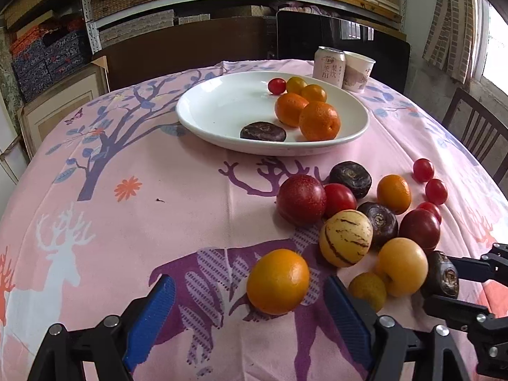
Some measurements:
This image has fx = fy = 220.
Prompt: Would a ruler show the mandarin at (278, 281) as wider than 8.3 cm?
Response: No.

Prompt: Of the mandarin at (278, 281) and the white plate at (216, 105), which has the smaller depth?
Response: The mandarin.

